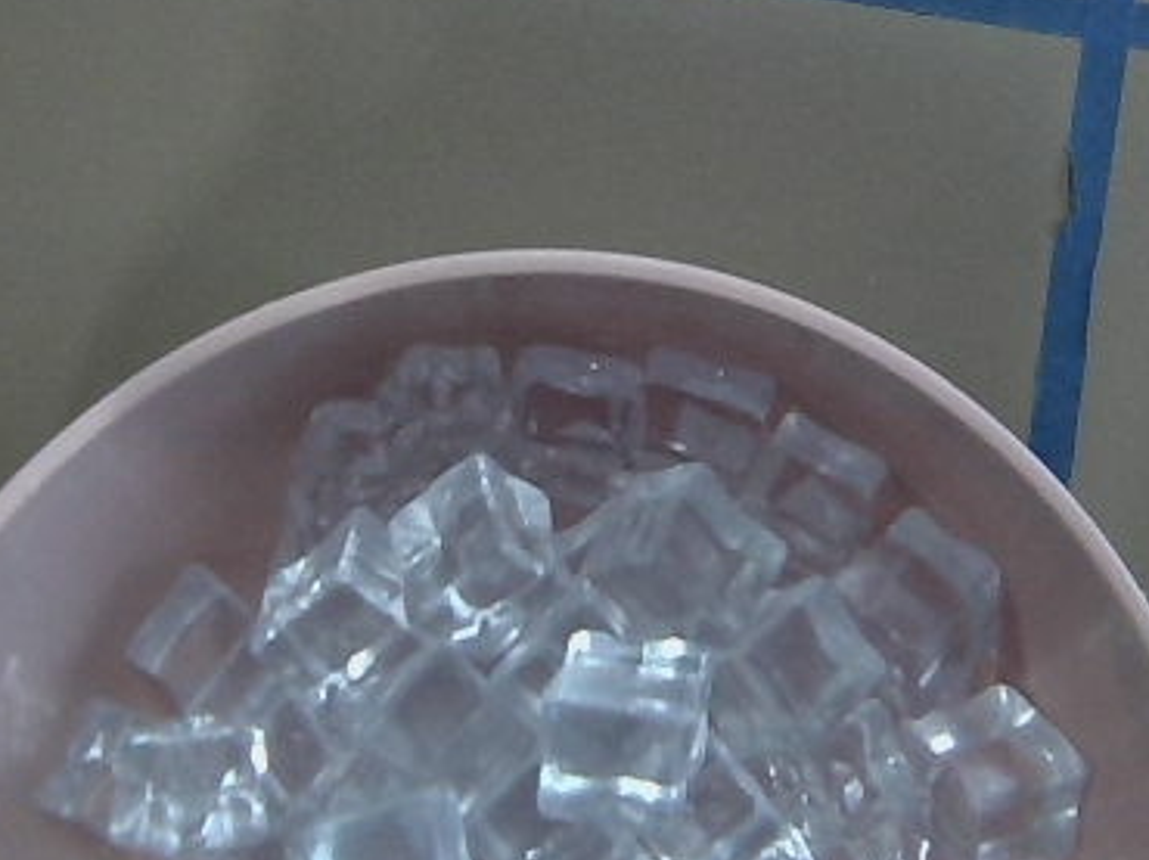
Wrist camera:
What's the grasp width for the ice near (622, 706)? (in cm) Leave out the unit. 2.7
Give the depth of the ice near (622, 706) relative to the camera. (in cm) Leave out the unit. 24.0
